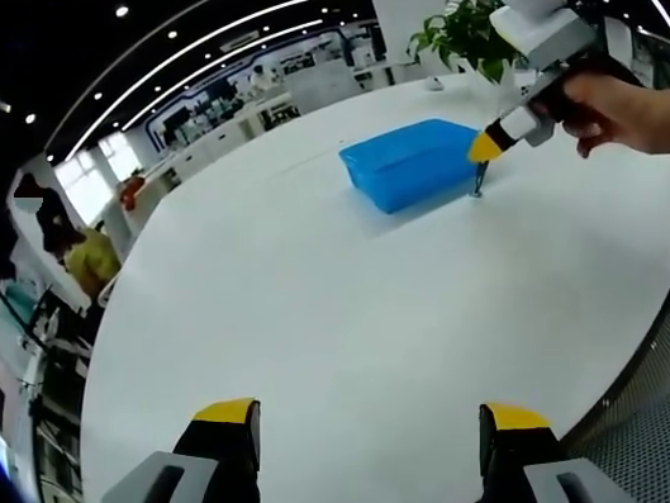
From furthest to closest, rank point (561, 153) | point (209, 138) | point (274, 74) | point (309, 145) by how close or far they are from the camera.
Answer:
point (274, 74) > point (209, 138) > point (309, 145) > point (561, 153)

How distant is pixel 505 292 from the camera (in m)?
0.175

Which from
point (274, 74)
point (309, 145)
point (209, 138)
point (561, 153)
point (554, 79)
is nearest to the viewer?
point (554, 79)

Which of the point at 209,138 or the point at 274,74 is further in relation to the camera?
the point at 274,74

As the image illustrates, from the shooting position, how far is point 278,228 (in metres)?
0.361

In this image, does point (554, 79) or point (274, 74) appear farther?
point (274, 74)

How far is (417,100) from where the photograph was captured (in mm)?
679

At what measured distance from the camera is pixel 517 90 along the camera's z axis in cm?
48.8

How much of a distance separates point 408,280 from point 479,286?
6.0 cm

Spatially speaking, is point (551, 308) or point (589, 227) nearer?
point (551, 308)

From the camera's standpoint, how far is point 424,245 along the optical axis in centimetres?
24.3

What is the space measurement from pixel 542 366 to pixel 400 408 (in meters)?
0.101

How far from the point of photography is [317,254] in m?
0.289

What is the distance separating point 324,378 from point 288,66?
5134 millimetres

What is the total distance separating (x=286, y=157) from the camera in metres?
0.597

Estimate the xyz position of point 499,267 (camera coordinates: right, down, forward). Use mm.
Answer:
(137, 12, 193)

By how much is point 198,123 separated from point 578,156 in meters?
5.426

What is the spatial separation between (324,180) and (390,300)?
0.884 feet

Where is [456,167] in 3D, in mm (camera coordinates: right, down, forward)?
(142, -103, 285)

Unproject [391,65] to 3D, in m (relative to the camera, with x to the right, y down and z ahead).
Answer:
(0.549, -2.121, 2.434)

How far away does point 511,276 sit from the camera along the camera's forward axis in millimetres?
183

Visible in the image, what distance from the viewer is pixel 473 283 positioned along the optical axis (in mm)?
193

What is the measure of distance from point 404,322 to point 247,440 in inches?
5.77
